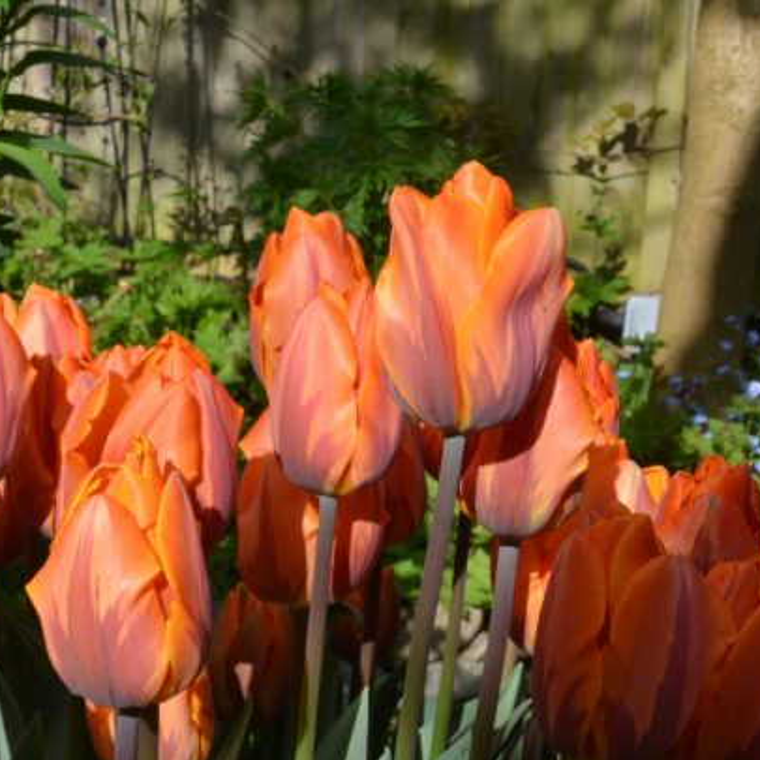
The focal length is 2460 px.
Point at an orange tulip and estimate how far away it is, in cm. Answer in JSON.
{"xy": [468, 301], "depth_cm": 63.9}
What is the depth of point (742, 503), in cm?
68.2
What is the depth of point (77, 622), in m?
0.619
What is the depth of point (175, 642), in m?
0.619
